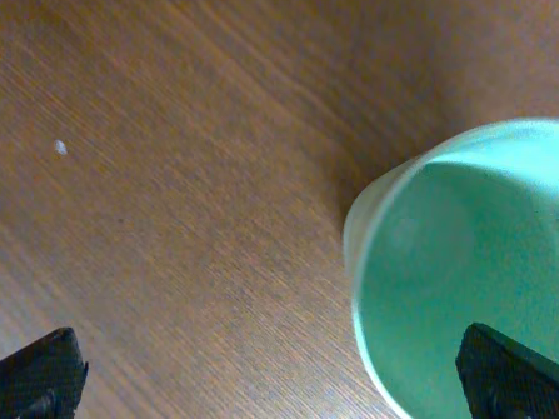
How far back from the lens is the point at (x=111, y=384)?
18.6 centimetres.
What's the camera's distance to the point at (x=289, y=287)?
18.1 centimetres.
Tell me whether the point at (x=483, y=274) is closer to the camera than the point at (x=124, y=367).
Yes.
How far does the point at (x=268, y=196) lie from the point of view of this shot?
17.8 centimetres.
